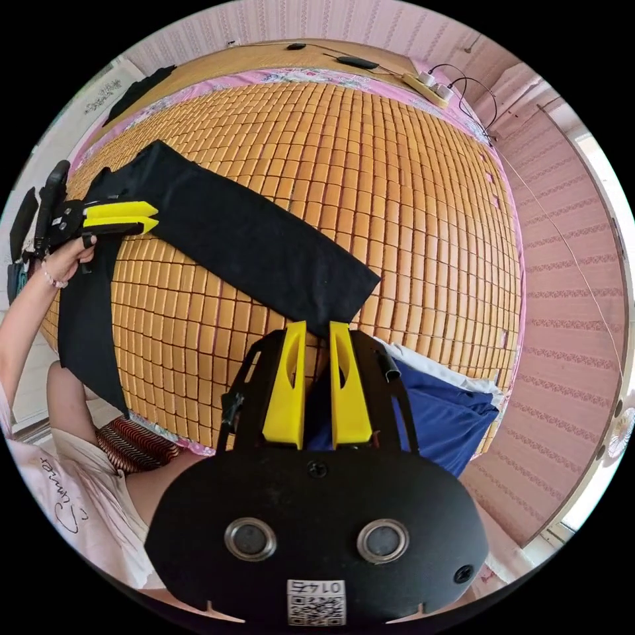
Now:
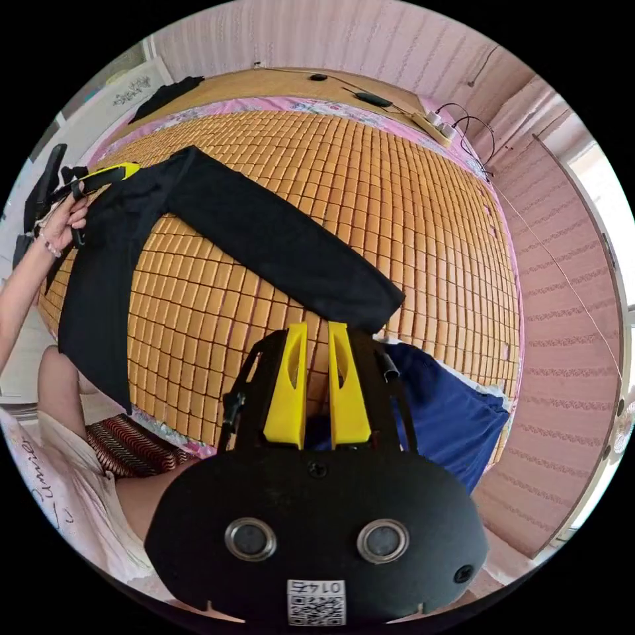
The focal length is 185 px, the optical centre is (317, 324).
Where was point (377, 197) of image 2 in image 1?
[355, 166]
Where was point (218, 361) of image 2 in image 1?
[193, 365]
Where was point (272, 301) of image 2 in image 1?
[235, 300]
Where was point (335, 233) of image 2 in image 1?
[302, 216]
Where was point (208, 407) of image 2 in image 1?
[190, 409]
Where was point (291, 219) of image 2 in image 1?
[251, 205]
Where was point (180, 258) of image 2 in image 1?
[148, 264]
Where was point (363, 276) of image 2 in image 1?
[329, 264]
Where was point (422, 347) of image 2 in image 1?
[402, 340]
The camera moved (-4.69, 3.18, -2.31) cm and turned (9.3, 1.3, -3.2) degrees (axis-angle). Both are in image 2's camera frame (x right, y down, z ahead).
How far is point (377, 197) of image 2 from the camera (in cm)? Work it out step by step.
Match in image 1: (355, 166)
Lens distortion: too large to triangulate
Depth by eye ≈ 28.6 cm
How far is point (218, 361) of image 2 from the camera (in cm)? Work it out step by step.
Match in image 1: (193, 365)
Lens distortion: too large to triangulate
Depth by eye ≈ 23.6 cm
